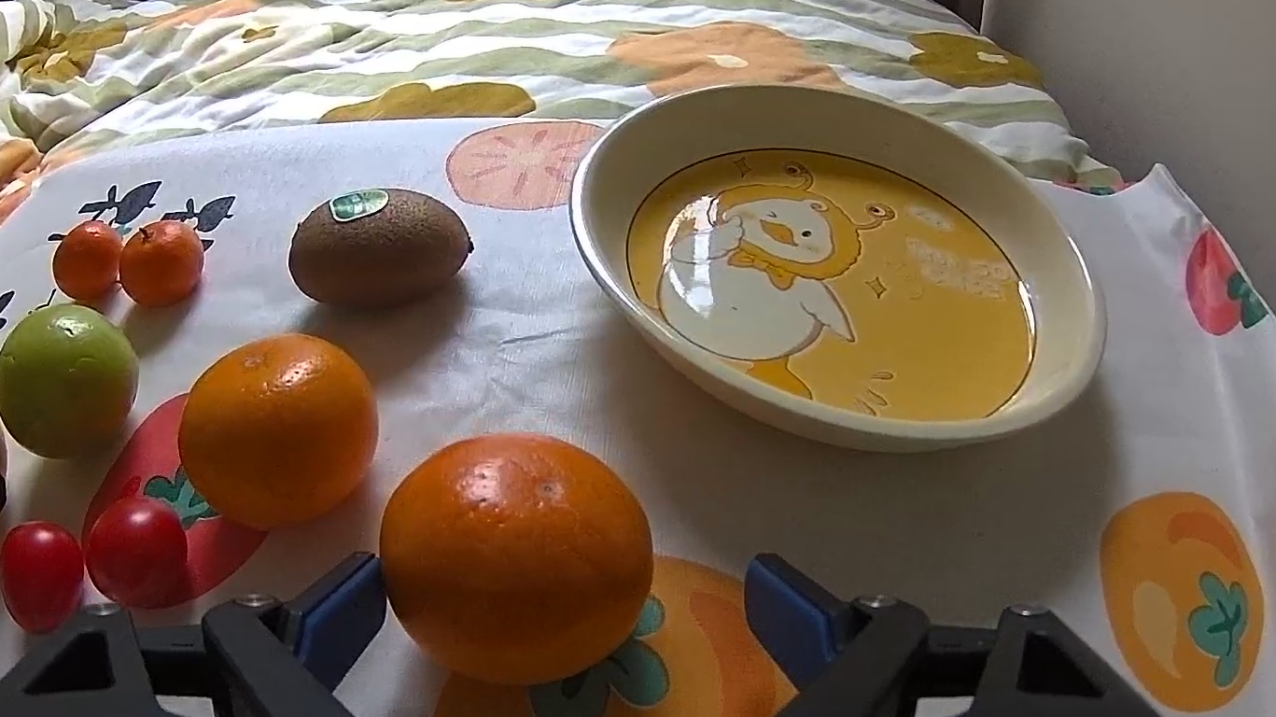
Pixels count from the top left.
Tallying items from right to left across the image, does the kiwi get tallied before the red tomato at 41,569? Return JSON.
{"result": "yes"}

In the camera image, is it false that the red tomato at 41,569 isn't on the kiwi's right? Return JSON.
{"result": "no"}

